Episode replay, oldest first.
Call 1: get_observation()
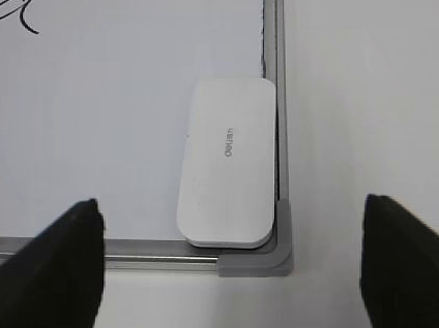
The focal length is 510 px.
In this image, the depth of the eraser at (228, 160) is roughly thirty-three centimetres.
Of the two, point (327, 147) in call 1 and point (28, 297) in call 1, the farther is point (327, 147) in call 1.
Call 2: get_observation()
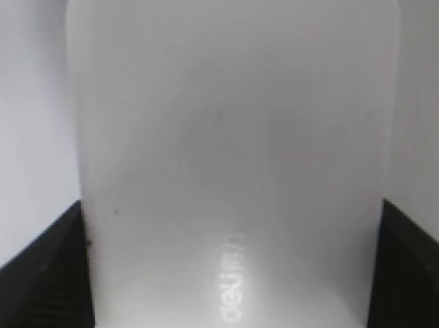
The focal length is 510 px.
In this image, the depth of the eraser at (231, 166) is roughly ten centimetres.
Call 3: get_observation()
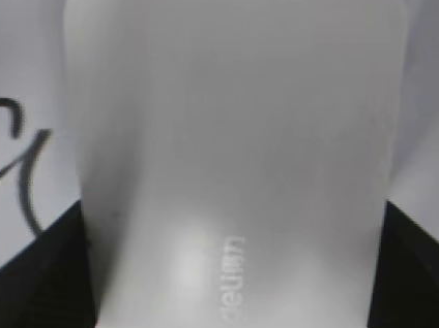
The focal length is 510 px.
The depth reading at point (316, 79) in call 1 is forty-one centimetres.
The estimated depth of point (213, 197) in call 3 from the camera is eleven centimetres.
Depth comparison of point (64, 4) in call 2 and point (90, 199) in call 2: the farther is point (64, 4) in call 2.
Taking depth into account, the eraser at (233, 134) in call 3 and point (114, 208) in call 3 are three centimetres apart.
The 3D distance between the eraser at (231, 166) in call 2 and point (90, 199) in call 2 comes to three centimetres.
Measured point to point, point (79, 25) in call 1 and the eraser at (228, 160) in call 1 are twenty-two centimetres apart.
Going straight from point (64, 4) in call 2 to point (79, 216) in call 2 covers seven centimetres.
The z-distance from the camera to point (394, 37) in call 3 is ten centimetres.
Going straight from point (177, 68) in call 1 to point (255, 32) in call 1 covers seven centimetres.
